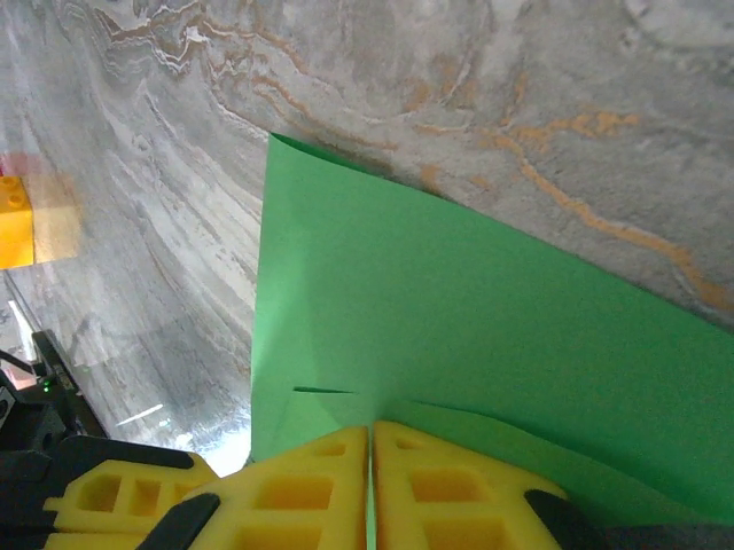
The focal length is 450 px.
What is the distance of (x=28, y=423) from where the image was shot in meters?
0.16

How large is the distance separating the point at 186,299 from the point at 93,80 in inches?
3.70

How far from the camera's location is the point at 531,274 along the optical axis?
0.06 m

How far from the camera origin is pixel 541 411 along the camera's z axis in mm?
65

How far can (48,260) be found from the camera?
1.085 ft

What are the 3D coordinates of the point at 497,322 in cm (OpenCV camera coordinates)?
(1.9, 0.7, 6.7)

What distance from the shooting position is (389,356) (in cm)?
8.5

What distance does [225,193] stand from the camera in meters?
0.12

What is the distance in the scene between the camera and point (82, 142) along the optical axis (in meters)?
0.20

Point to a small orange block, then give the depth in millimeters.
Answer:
(17, 218), 323 millimeters

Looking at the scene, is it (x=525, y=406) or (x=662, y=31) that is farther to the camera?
(x=525, y=406)

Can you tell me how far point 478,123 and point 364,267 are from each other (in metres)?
0.03

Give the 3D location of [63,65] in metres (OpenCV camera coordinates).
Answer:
(-0.131, -0.090, 0.190)

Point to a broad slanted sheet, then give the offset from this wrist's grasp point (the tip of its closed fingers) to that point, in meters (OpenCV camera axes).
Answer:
[459,334], offset (0.014, -0.026, -0.021)

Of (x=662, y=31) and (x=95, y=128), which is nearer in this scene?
(x=662, y=31)

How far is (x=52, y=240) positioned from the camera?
301 millimetres

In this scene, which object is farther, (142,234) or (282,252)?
(142,234)

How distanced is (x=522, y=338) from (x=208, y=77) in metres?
0.10

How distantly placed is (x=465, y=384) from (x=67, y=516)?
11.8 cm
